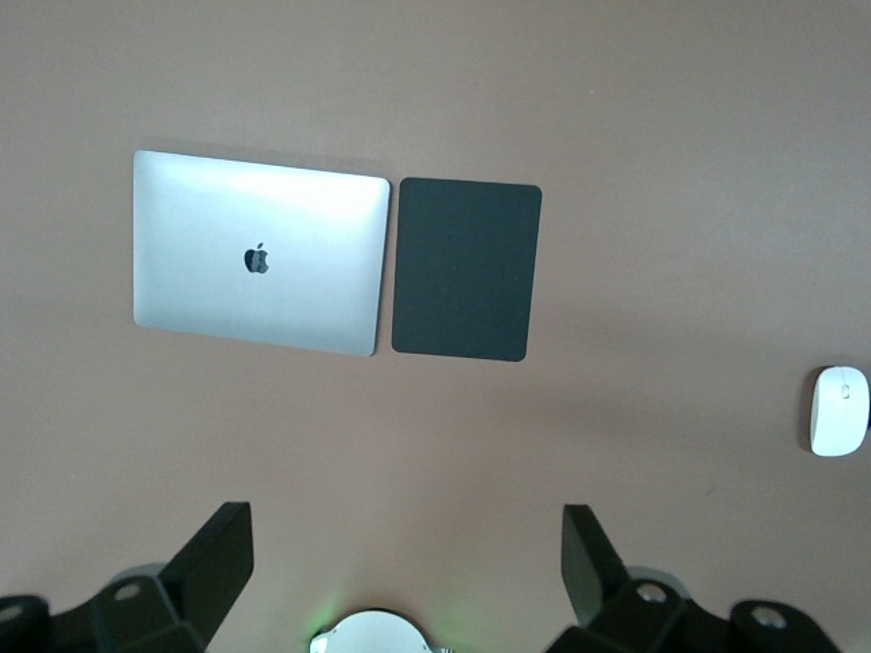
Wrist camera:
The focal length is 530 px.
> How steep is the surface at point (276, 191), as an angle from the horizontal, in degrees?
2°
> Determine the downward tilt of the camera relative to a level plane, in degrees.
79°
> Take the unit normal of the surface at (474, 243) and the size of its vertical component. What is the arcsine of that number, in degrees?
90°
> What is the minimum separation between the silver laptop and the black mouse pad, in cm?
1.2 cm
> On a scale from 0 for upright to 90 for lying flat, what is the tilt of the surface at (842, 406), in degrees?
85°
